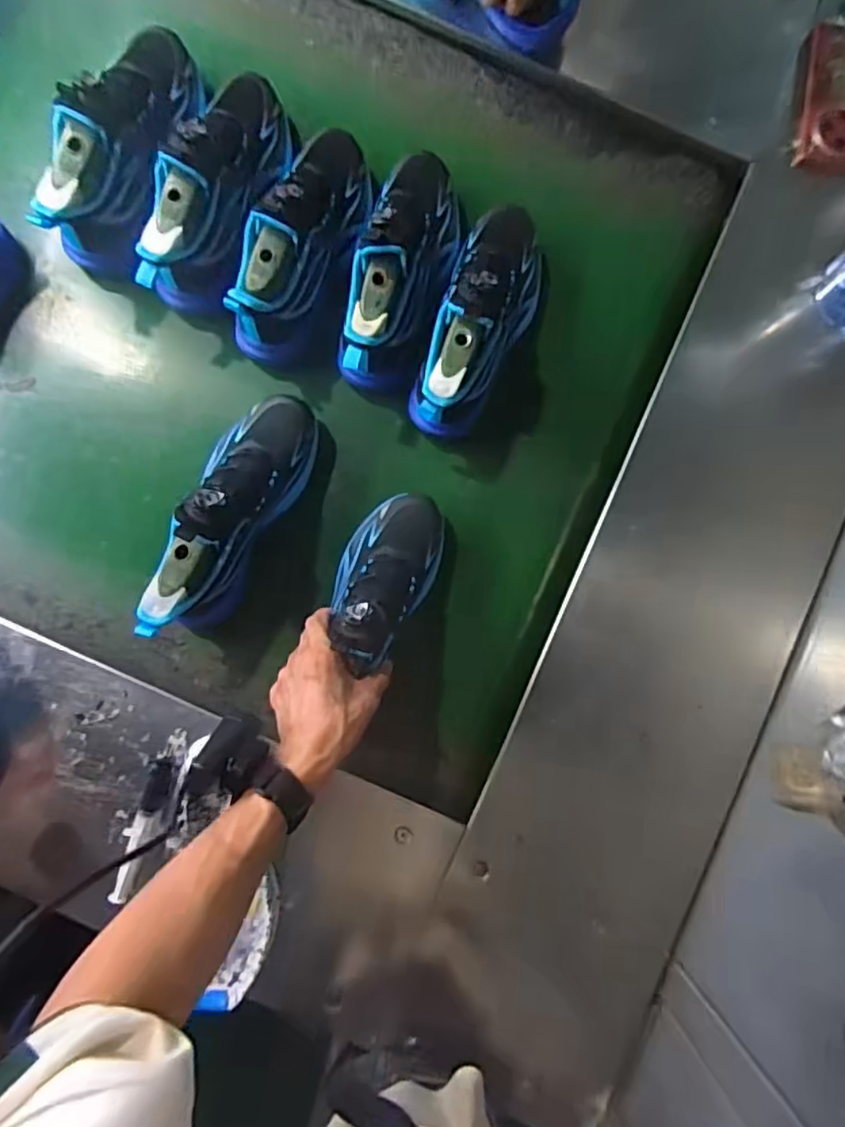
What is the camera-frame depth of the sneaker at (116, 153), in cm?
60.5
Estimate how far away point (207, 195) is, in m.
0.566
